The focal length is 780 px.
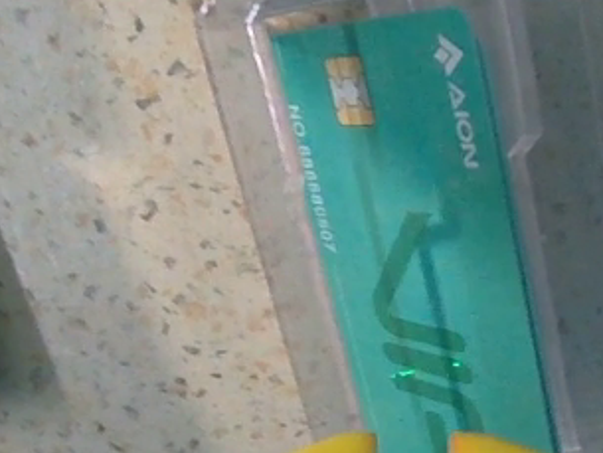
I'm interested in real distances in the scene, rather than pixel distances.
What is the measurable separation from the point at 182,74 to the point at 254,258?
0.128ft

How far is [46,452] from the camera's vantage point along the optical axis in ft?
0.592

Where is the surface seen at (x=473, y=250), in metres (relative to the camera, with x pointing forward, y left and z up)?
(0.113, -0.025, -0.004)

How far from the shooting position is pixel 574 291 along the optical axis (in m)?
0.155

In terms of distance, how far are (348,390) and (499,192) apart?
0.077 m

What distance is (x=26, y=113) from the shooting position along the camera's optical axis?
0.511ft

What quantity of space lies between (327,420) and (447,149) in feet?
0.274

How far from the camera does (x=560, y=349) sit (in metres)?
0.159

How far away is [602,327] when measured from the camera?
157 millimetres

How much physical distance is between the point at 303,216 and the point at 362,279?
27mm

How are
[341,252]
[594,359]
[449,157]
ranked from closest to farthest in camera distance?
[449,157], [341,252], [594,359]

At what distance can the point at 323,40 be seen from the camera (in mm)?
119

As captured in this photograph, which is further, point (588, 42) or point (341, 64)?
point (588, 42)

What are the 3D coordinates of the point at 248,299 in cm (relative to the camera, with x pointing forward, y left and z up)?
(16.3, 1.1, -1.5)

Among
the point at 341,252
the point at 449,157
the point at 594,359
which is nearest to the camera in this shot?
the point at 449,157

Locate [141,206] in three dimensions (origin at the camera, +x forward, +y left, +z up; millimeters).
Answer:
(159, 31, 4)

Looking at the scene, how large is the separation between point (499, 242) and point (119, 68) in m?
0.082

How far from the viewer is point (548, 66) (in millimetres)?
141

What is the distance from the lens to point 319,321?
0.163 meters

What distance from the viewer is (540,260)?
0.153 metres

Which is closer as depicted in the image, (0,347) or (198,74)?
(198,74)

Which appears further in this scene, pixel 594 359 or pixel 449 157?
pixel 594 359
